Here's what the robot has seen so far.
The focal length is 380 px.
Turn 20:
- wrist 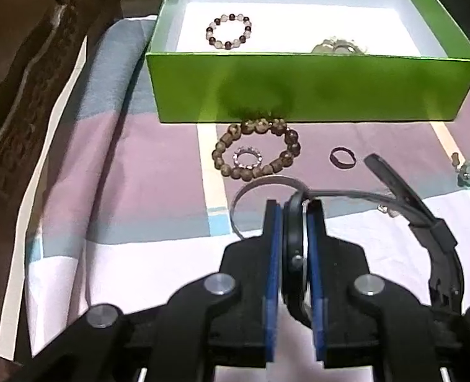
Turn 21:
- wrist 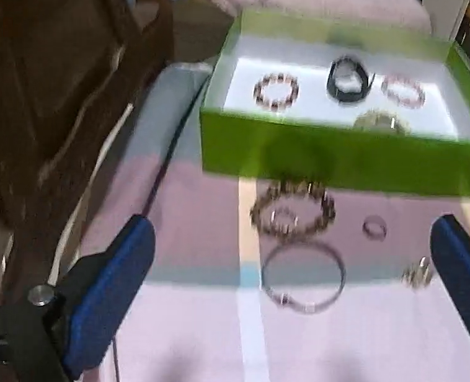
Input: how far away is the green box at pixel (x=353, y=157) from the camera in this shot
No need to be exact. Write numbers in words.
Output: Twenty-nine centimetres
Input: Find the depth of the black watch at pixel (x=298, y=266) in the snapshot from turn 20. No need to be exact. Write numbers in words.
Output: Ten centimetres
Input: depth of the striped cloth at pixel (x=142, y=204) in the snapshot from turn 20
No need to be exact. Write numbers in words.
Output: Twenty-seven centimetres
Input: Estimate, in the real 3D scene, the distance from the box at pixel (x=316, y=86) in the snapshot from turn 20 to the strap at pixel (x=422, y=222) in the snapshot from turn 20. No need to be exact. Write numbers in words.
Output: Seventeen centimetres
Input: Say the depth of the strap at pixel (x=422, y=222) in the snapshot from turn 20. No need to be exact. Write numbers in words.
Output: Thirteen centimetres
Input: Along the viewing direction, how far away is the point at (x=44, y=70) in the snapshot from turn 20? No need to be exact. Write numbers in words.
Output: Twenty-two centimetres
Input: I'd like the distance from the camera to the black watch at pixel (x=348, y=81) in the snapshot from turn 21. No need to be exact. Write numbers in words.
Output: Forty-three centimetres
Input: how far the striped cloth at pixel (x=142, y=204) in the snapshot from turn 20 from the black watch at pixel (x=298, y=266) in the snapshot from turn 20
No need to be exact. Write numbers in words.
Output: Eighteen centimetres
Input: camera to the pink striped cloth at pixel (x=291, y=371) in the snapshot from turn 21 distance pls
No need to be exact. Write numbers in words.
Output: Twenty-two centimetres
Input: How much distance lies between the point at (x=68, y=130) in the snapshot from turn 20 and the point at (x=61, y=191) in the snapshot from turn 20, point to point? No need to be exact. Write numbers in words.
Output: Six centimetres
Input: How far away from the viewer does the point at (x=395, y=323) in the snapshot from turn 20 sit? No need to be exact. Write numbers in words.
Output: Seven centimetres
